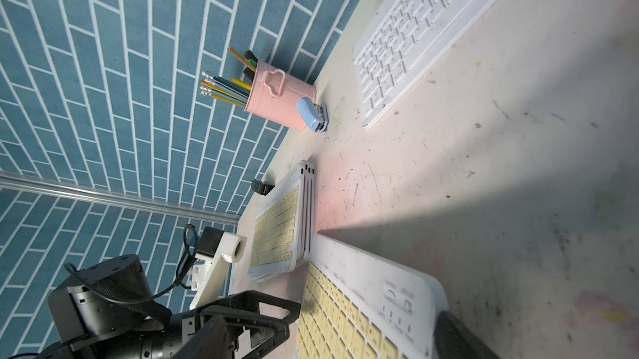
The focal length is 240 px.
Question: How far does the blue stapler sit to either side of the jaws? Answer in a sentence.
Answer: The left/right gap between the gripper fingers and the blue stapler measures 2.1 centimeters left.

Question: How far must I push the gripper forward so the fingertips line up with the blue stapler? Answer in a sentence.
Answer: Projected onto the approach axis, the distance from the fingertips to the blue stapler comes to 32.8 centimeters.

